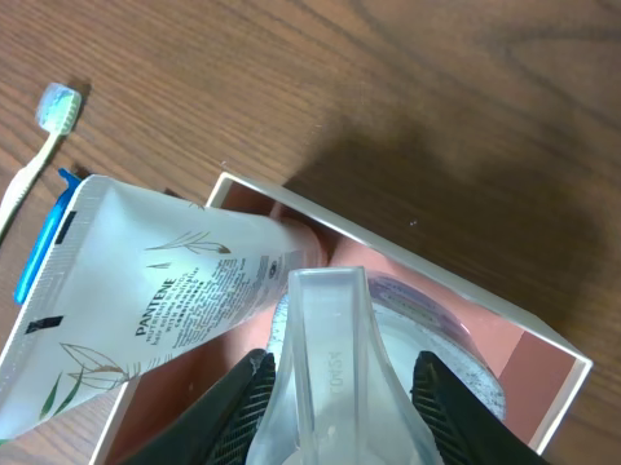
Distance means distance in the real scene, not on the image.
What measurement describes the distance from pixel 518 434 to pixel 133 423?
0.699ft

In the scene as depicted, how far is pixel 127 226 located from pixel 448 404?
8.1 cm

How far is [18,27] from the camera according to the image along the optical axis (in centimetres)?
35.3

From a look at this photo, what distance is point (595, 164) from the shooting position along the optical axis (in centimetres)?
25.0

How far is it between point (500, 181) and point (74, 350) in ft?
0.811

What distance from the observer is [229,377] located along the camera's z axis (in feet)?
0.253

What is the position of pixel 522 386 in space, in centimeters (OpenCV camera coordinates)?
(11.7, 8.5, 22.3)

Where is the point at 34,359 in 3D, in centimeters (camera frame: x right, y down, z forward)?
(-6.5, 3.0, 10.3)

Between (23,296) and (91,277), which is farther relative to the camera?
(23,296)

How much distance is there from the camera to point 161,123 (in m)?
0.323

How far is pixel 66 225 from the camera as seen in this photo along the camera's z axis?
0.295 feet

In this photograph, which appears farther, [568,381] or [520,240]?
[520,240]

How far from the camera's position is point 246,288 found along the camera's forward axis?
0.168 meters

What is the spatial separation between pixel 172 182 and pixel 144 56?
0.327ft

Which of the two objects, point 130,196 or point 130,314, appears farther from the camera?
point 130,314

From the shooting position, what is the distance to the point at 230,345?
0.311 metres

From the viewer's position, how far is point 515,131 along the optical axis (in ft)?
0.858

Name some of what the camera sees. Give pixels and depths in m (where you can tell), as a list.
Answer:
- blue-green bottle (337,349)
- white Pantene tube (150,310): 0.131 m
